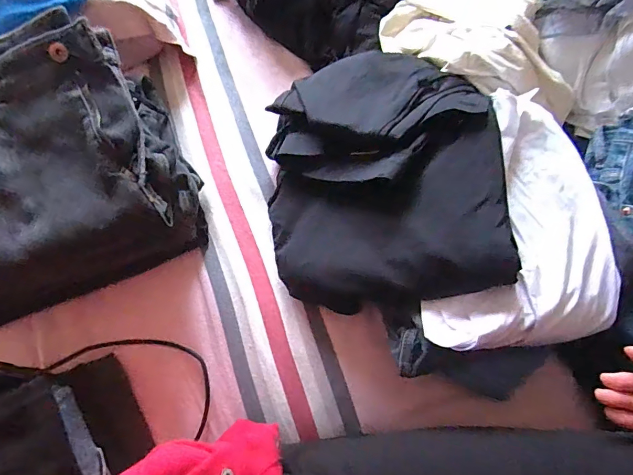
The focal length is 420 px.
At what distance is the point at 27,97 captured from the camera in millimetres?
424

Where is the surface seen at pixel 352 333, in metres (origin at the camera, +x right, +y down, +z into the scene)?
(0.044, 0.118, 0.511)

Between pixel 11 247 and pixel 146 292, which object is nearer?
pixel 11 247

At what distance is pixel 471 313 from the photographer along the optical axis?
0.410 m

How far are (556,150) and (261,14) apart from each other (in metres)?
0.466

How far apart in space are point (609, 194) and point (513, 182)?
12.8 cm

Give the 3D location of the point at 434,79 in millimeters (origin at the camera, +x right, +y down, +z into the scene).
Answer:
(142, -189, 501)

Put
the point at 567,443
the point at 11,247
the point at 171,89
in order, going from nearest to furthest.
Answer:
the point at 567,443, the point at 11,247, the point at 171,89

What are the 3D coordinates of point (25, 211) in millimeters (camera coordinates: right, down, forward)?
(-283, -25, 406)

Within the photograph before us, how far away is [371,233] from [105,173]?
28.0 cm

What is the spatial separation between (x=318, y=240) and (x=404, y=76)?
0.224 meters

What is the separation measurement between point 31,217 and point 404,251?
1.222 ft

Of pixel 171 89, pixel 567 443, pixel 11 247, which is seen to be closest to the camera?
pixel 567 443

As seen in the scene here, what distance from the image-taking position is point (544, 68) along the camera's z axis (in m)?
0.524

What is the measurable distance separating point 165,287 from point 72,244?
0.427ft

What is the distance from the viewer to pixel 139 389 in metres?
0.491

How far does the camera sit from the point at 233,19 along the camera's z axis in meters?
0.669

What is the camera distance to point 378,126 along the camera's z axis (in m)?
0.470

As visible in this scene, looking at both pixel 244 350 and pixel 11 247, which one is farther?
pixel 244 350

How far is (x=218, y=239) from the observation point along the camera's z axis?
0.547m

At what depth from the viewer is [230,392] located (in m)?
0.501

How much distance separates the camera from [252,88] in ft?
2.032

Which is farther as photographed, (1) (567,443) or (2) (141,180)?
(2) (141,180)
